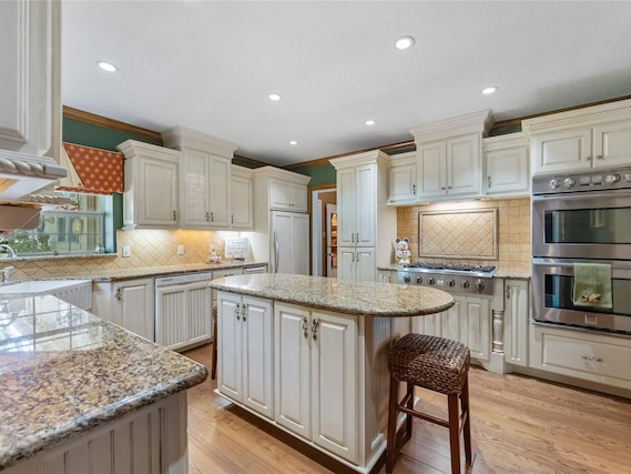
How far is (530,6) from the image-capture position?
165 centimetres

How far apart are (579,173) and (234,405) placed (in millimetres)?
3359

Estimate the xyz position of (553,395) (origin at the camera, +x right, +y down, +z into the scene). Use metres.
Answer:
(1.95, 1.29, 2.41)

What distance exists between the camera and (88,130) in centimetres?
328

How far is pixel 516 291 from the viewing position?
2.75 metres

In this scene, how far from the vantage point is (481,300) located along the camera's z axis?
2.89m

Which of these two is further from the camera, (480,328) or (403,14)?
(480,328)

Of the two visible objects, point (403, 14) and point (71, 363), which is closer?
point (71, 363)

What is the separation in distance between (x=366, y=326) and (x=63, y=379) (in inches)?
46.8

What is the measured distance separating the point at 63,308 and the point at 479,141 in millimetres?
3551

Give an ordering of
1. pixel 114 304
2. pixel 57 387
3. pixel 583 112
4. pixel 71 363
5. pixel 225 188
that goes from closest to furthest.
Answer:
pixel 57 387, pixel 71 363, pixel 583 112, pixel 114 304, pixel 225 188

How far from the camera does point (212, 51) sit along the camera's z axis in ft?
7.02

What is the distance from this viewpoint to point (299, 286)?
209cm

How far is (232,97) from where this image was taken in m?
2.82

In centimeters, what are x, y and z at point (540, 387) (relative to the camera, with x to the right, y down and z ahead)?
(193, 129, 254)

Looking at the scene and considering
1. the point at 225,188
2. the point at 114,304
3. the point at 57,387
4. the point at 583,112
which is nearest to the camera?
the point at 57,387

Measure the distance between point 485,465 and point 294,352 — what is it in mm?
1249

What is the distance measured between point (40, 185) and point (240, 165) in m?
4.25

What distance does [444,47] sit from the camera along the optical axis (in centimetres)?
203

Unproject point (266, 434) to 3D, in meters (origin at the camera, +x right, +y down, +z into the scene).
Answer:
(-0.32, 1.29, 2.03)

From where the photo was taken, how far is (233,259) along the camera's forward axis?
4.51 m

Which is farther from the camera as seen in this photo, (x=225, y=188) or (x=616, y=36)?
(x=225, y=188)

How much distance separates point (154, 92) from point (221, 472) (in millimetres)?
2888
